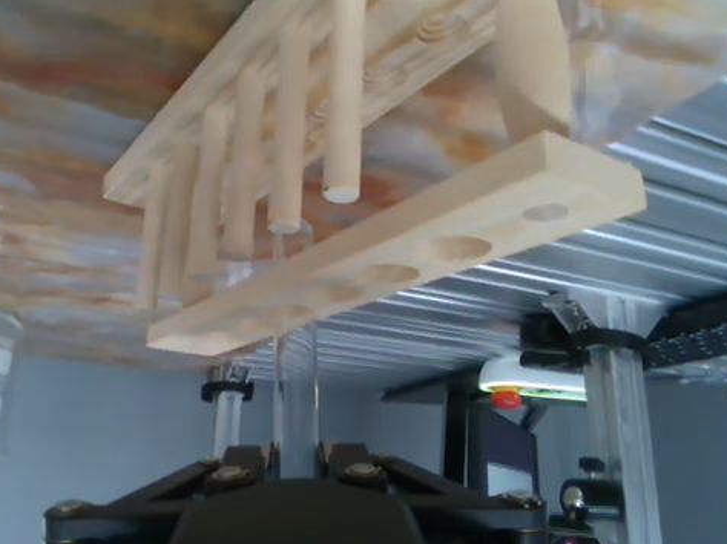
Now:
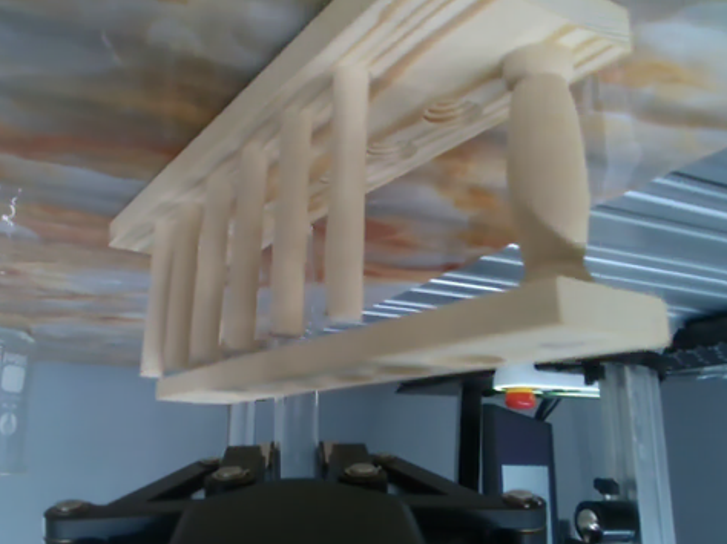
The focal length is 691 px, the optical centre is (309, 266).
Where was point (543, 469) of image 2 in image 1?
[527, 477]
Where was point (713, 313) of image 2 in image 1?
[695, 300]
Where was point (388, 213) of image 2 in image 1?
[383, 166]
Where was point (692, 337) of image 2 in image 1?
[675, 325]
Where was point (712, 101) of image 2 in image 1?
[691, 32]
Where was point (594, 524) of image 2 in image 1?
[579, 501]
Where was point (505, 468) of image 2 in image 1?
[490, 472]
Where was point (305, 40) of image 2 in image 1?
out of view
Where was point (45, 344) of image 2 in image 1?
[33, 333]
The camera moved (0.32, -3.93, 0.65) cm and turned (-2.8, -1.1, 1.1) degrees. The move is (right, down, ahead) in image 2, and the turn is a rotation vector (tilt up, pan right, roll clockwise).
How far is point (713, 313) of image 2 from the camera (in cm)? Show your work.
Same point in image 1: (695, 300)
Lens distortion: small
Corrected for the turn = (695, 300) rotated by (2.8, 1.1, -1.1) degrees = (712, 259)
Parallax in y = 259 - 313 = -54 px
Pixels from centre = 259 - 266 = -7 px
Depth = (focal length · move down - pixels from centre · move ahead) / parallax = (691 · (-3.93) - (-7) · 0.65) / (-54) = (-2715.63 - (-4.55)) / (-54) = -2711.08 / (-54) = 50.2 cm
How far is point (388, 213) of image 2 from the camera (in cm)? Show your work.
Same point in image 1: (383, 166)
Lens distortion: small
Corrected for the turn = (383, 166) rotated by (2.8, 1.1, -1.1) degrees = (395, 129)
Parallax in y = 129 - 213 = -84 px
Pixels from centre = 129 - 266 = -137 px
Depth = (focal length · move down - pixels from centre · move ahead) / parallax = (691 · (-3.93) - (-137) · 0.65) / (-84) = (-2715.63 - (-89.05)) / (-84) = -2626.58 / (-84) = 31.3 cm
